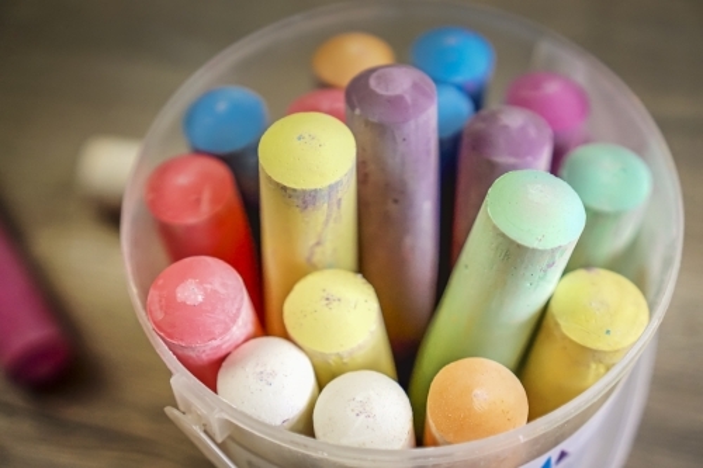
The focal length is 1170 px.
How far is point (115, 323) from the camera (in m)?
0.363
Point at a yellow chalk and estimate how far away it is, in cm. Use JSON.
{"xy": [304, 205], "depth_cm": 27.7}
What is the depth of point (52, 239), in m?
0.385
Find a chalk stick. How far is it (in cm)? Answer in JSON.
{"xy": [397, 194], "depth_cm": 29.4}
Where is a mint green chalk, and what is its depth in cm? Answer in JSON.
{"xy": [502, 277], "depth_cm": 26.8}
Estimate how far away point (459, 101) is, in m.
0.322
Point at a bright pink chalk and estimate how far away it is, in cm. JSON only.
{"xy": [204, 215], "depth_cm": 30.6}
